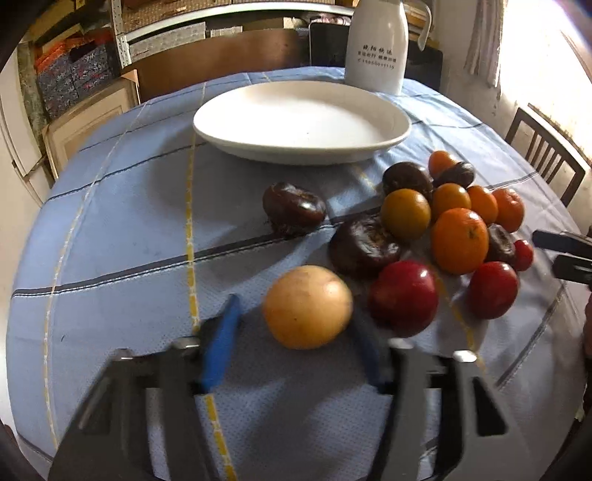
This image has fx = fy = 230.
Question: How much more distant from the viewpoint is the spot at (x=284, y=178) than the spot at (x=260, y=367)? In m, please. Answer in JSON.
Answer: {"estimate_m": 0.091}

Question: For this image, is the spot at (x=393, y=109) less than 0.2 metres away from the camera? Answer in JSON.
Answer: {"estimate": false}

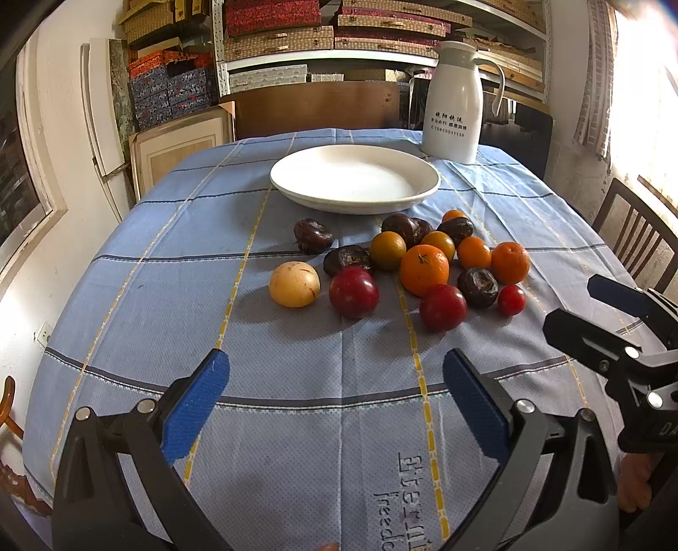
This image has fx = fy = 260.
Question: How much more distant from the viewpoint is the spot at (x=424, y=97) than the spot at (x=362, y=460)? In m, please. Answer in JSON.
Answer: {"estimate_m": 0.881}

Question: For this image, is the spot at (x=409, y=108) less than 2 metres away from the camera? Answer in JSON.
Answer: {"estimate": true}

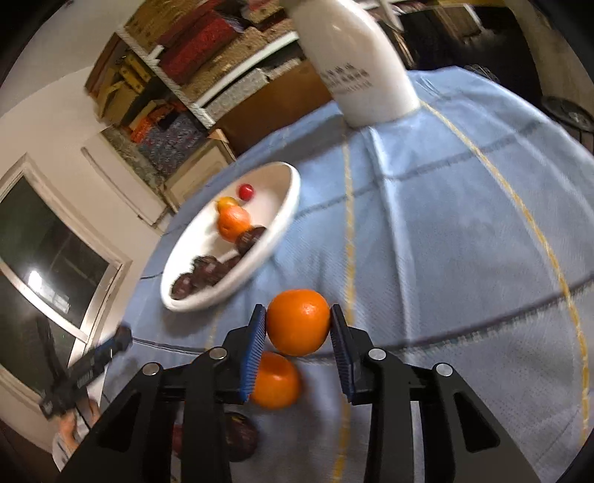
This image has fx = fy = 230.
Question: How much more distant from the viewpoint is the spot at (x=454, y=125) than the spot at (x=445, y=325)? In m, please. Answer in JSON.
Answer: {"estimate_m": 0.093}

Question: For this image, is the spot at (x=414, y=106) less than 0.1 metres away from the camera? Answer in JSON.
Answer: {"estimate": false}

